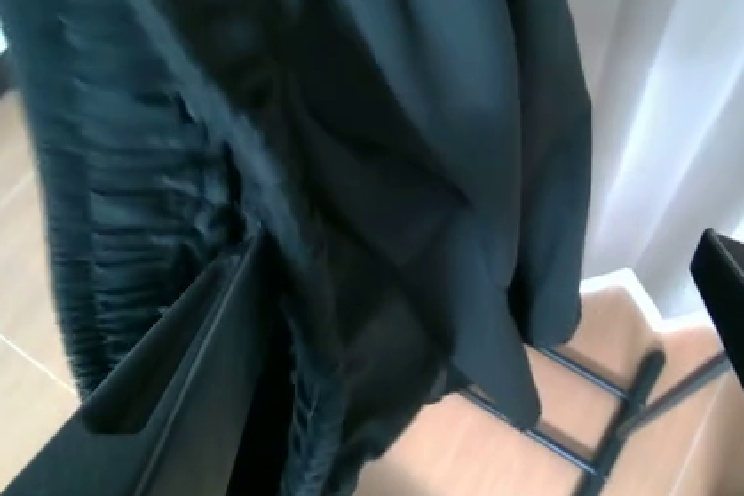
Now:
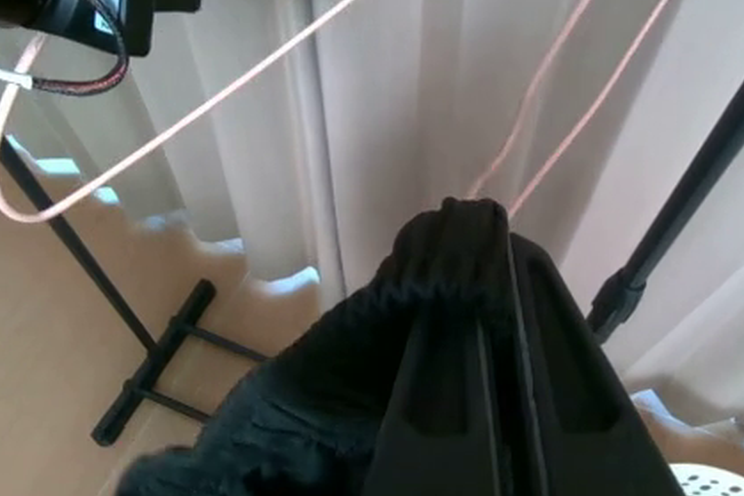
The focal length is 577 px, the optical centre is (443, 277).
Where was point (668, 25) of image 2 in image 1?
out of view
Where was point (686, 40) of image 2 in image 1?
out of view
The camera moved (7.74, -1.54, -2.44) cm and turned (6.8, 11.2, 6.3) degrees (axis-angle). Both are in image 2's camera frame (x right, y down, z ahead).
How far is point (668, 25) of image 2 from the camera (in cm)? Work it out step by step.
Same point in image 1: out of view, so can't triangulate
Estimated depth ≈ 54.9 cm
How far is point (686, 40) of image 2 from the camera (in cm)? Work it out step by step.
Same point in image 1: out of view, so can't triangulate
Estimated depth ≈ 55.2 cm
